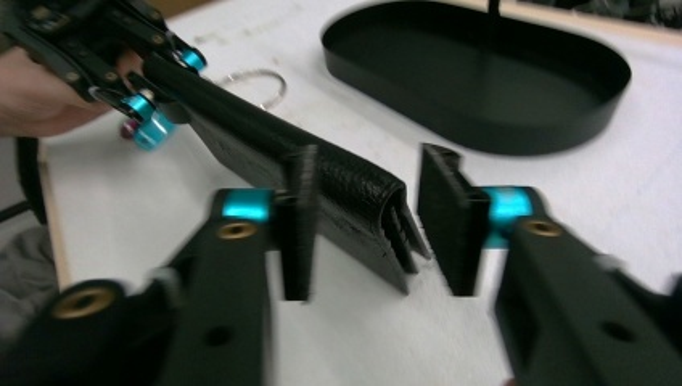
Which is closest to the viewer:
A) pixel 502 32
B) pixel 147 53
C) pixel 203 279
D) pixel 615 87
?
pixel 203 279

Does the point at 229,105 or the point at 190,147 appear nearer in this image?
the point at 229,105

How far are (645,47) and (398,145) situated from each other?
26.4cm

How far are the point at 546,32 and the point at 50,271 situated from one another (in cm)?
53.7

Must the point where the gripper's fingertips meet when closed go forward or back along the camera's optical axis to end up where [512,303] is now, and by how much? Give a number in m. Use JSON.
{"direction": "back", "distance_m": 0.037}

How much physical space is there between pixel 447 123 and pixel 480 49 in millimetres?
159

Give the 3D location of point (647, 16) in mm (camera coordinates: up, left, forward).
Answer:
(706, -1233, 1401)

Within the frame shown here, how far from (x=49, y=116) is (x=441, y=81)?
33.5 centimetres

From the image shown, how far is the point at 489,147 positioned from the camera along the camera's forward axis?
0.818 ft

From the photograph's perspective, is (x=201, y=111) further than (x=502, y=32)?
No

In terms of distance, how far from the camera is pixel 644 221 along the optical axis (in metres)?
0.200

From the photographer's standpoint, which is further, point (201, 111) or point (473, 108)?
point (473, 108)

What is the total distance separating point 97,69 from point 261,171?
127 mm

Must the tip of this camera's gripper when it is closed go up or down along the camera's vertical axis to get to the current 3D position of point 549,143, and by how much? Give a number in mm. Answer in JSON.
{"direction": "up", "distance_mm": 40}

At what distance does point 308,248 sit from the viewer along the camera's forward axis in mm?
93

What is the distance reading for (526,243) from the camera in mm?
70

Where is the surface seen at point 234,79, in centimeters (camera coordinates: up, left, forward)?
(13.1, 12.3, 40.4)

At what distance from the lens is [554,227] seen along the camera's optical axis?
0.248 ft

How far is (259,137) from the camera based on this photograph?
16.6cm

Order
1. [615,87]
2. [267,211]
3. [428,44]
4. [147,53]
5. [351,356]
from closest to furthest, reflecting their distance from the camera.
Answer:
1. [267,211]
2. [351,356]
3. [147,53]
4. [615,87]
5. [428,44]

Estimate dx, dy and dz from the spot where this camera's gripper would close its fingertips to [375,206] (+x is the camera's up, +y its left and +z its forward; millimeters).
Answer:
(2, -3, 6)

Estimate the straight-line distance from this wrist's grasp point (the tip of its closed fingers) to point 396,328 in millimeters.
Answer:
94

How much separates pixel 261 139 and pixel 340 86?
210 mm

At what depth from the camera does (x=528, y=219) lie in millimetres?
79

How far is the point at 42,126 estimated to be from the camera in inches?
11.09

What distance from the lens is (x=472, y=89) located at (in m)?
0.317

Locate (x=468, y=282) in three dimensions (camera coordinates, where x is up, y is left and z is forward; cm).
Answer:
(-2.3, -3.3, 9.0)
